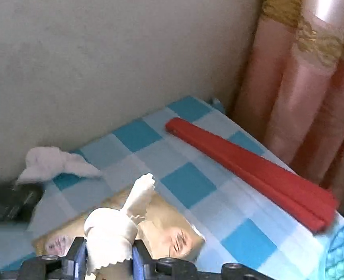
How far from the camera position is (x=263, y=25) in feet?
1.730

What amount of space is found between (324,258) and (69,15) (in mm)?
417

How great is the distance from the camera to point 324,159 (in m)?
0.594

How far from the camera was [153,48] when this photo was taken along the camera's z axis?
1.341ft

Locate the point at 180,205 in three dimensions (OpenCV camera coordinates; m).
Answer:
(0.012, 0.081, 0.372)

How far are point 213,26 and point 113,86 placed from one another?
0.203 meters

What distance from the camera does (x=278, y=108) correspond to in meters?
0.505

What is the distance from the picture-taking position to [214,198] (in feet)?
1.270

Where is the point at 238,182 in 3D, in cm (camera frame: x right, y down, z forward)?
(9.5, 5.7, 41.3)

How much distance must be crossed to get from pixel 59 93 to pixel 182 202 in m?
0.203

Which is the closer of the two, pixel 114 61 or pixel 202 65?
pixel 114 61

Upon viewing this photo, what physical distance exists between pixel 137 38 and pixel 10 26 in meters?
0.170

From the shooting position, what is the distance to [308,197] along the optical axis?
1.253 feet

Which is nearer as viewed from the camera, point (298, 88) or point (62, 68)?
point (62, 68)

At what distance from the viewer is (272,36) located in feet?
1.717

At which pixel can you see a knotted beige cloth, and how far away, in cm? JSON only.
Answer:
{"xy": [115, 230], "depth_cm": 13.0}

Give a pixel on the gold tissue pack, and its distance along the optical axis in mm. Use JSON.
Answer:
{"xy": [175, 238], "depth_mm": 269}

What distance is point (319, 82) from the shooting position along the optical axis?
42.7 centimetres

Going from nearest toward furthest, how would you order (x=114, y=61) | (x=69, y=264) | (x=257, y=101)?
(x=69, y=264) → (x=114, y=61) → (x=257, y=101)
